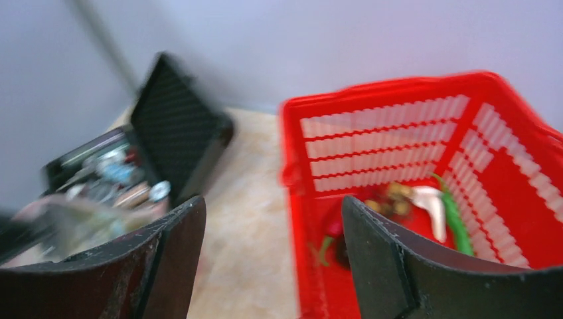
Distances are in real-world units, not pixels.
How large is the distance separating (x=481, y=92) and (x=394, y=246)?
16.88 inches

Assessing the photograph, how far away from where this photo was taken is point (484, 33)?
471 millimetres

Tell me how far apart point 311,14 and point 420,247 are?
559 mm

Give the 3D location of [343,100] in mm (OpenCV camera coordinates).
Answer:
(89, -89, 416)

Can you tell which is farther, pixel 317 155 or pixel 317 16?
pixel 317 16

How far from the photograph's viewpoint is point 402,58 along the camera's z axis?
55.5cm

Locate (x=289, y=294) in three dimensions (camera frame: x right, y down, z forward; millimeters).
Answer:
(14, 225, 486)

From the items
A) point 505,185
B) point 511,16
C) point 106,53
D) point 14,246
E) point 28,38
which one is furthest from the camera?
point 106,53

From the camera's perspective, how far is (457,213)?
498 mm

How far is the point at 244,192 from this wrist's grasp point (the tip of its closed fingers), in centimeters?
48.0

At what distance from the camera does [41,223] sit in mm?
248

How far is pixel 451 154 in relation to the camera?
1.645 ft

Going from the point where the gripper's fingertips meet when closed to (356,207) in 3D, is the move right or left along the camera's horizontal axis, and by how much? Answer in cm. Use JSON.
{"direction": "right", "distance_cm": 3.6}

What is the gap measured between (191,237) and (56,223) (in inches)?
8.80

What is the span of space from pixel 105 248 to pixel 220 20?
2.135 ft

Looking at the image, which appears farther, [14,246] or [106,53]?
[106,53]

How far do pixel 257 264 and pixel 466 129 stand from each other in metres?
0.42

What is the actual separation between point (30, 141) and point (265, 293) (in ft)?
2.21

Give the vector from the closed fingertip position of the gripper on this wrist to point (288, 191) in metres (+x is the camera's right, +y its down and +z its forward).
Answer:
(0.012, 0.015, 0.186)

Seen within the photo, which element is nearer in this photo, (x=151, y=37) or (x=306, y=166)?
(x=306, y=166)

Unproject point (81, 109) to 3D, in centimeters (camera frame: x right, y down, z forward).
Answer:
(-55.6, -14.5, 79.0)

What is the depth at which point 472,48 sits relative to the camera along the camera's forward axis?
0.50 m

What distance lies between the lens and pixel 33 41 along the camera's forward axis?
652 millimetres

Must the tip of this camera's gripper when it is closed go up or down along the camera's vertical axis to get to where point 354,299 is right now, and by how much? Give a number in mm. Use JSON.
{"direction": "down", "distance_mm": 204}

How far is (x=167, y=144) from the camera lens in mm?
630

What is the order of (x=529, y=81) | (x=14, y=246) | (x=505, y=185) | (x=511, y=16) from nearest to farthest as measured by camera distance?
(x=14, y=246), (x=505, y=185), (x=511, y=16), (x=529, y=81)

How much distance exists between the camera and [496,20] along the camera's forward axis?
17.76 inches
